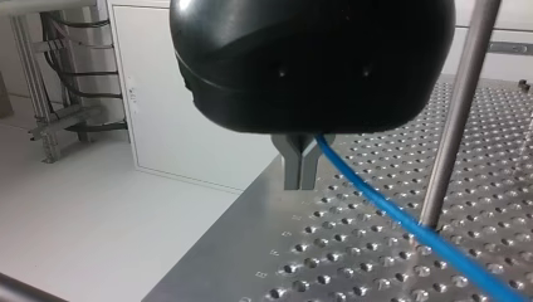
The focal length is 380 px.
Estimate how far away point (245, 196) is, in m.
0.288
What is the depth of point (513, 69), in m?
0.983
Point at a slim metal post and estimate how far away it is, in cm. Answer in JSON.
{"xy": [467, 66], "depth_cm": 20.1}
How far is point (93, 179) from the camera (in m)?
1.641
